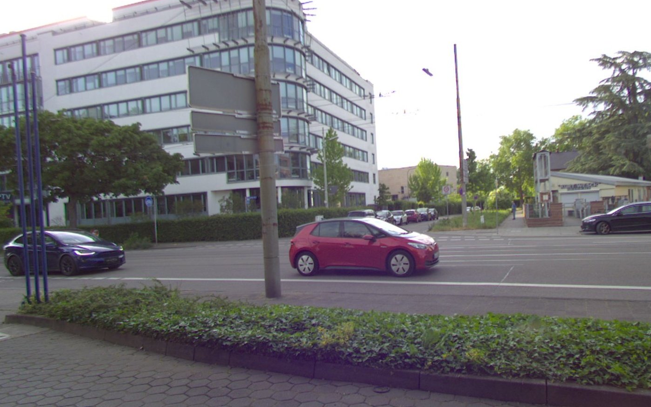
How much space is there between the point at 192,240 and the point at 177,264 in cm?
1549

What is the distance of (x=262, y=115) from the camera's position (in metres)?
9.38

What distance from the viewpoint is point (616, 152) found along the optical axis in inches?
2624

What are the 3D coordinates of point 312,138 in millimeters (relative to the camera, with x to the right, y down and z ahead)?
(-1417, -7132, 52771)

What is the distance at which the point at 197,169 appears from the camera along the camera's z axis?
4841 cm

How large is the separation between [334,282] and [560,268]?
5713 millimetres

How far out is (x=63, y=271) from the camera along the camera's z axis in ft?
57.8

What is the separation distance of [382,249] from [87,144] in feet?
86.5

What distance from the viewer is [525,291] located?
8.96 m

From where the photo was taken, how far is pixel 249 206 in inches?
1558

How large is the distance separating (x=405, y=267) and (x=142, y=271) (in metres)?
10.4

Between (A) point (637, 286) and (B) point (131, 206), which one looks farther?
(B) point (131, 206)

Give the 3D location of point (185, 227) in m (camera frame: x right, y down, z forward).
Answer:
(-10.01, 1.74, 34.66)

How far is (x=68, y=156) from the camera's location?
3159 centimetres

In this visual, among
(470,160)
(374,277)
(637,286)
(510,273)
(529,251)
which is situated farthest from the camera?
(470,160)

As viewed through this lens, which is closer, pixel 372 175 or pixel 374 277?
pixel 374 277

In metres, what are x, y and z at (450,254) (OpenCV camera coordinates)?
(4.43, 1.76, 16.13)

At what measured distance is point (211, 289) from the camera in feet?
39.8

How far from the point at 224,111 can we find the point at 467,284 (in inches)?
247

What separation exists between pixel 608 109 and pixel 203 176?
6032 centimetres

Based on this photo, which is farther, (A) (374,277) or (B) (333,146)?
(B) (333,146)

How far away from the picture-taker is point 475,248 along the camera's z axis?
701 inches

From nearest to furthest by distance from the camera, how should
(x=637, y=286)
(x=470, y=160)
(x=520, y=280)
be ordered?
(x=637, y=286), (x=520, y=280), (x=470, y=160)
